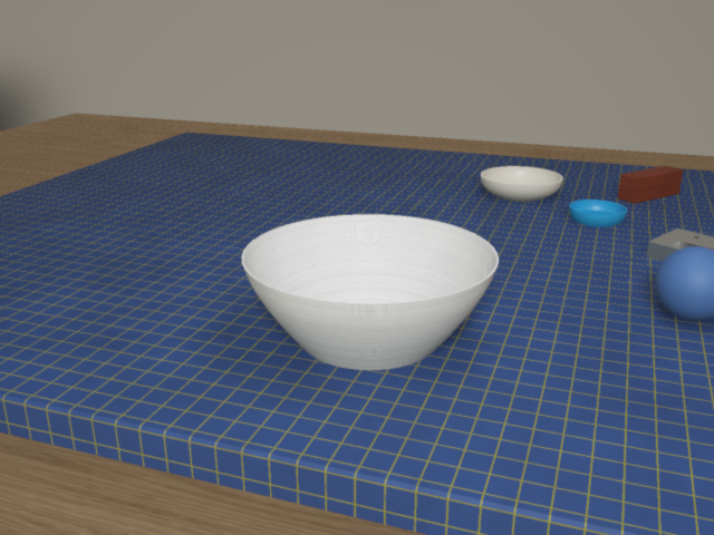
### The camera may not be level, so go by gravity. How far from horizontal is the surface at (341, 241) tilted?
63 deg

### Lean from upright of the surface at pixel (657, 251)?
0 deg

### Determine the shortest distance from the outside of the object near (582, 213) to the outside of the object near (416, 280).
10.3 inches

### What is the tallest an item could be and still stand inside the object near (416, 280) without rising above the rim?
2.5 inches

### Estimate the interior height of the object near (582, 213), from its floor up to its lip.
0.4 inches

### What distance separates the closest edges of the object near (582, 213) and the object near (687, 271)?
7.4 inches

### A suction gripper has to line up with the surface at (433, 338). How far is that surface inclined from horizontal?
56 deg

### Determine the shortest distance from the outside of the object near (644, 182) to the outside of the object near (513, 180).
2.6 inches

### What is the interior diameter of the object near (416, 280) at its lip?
6.9 inches

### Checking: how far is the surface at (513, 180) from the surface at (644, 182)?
6.1 inches

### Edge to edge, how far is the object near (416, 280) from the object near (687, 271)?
5.4 inches

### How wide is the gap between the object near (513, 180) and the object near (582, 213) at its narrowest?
1.6 inches

